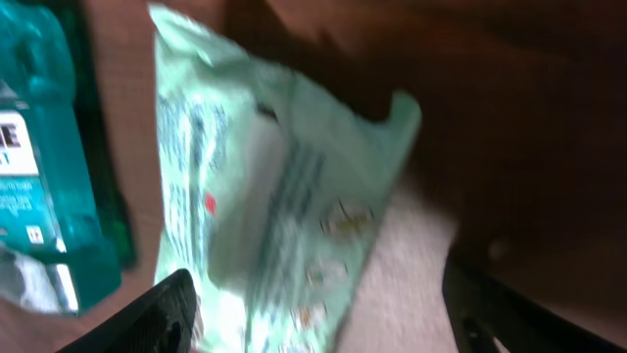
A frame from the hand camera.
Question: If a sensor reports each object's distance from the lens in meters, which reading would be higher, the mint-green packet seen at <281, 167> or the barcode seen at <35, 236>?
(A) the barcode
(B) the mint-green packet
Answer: A

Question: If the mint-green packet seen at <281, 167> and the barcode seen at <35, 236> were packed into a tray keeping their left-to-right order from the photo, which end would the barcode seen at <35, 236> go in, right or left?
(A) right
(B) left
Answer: B

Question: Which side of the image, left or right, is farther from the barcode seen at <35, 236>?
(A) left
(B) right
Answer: B

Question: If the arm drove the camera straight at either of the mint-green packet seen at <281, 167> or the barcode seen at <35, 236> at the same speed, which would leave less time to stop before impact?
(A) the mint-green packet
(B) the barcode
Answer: A

